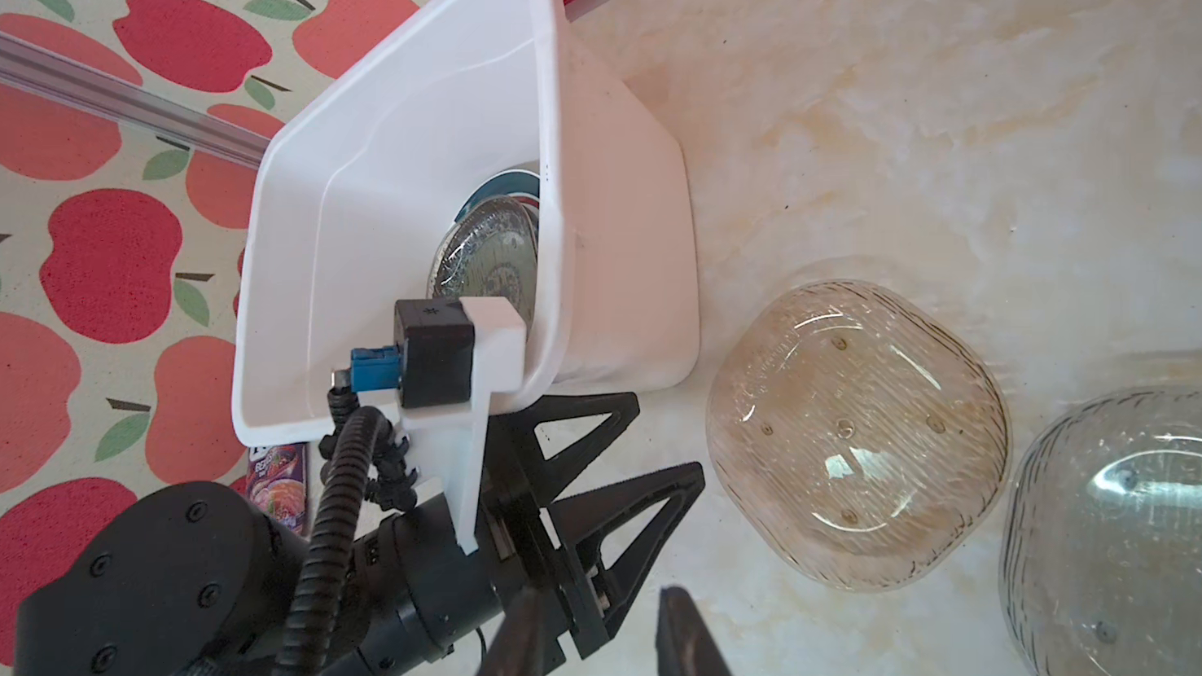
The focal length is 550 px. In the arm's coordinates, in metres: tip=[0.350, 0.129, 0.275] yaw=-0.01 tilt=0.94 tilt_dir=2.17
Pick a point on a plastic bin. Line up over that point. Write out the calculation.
Plastic bin: pixel (483, 93)
Where the gripper would land: (887, 510)
Error right in the image ≈ -0.199 m
Error up in the image ≈ 0.258 m
Image right, in the arm's axes = (cos(yaw), sin(yaw)) = (cos(-0.01), sin(-0.01)) = (1.000, -0.010)
Image up, in the arm's axes = (-sin(yaw), cos(yaw)) = (0.010, 1.000)
Move = error right · image right + error up · image up = -0.199 · (1.000, -0.010) + 0.258 · (0.010, 1.000) = (-0.196, 0.260) m
Target = tip + move = (0.350, 0.129) + (-0.196, 0.260) = (0.154, 0.389) m
Length of the move = √((-0.196)² + 0.260²) = 0.326 m
Already lined up (within 0.02 m)? 0.326 ≥ 0.02, so no
